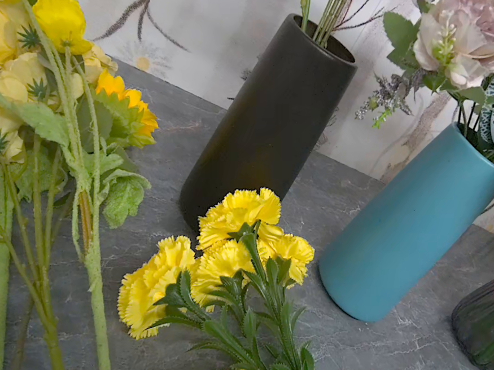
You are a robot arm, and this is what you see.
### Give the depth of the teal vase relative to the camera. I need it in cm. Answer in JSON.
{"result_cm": 35.6}

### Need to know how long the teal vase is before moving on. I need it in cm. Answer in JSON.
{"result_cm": 19.9}

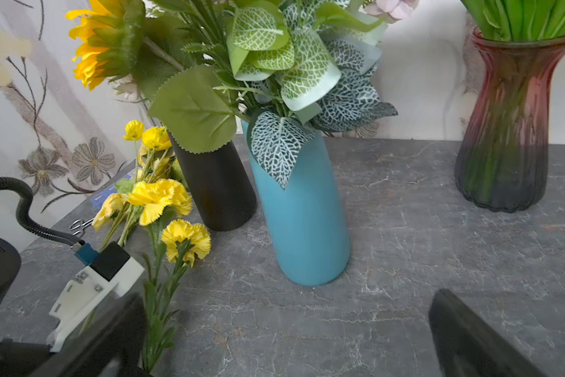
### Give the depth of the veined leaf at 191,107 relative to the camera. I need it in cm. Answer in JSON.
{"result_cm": 23.2}

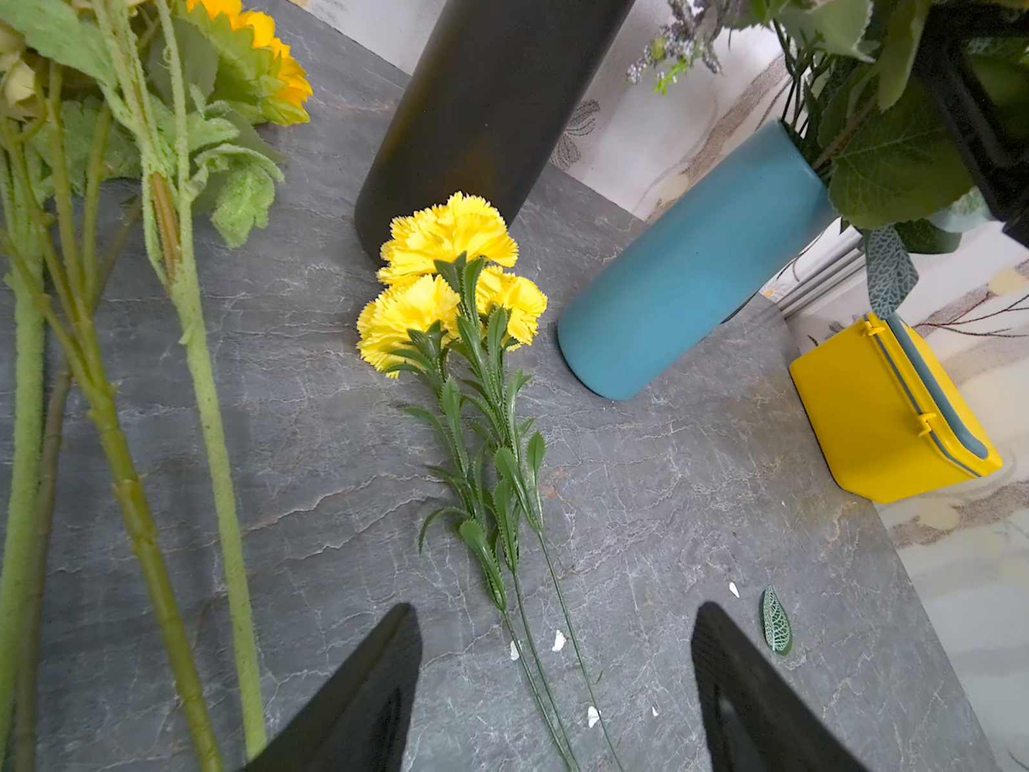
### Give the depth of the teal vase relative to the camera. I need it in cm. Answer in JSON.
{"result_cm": 26.6}

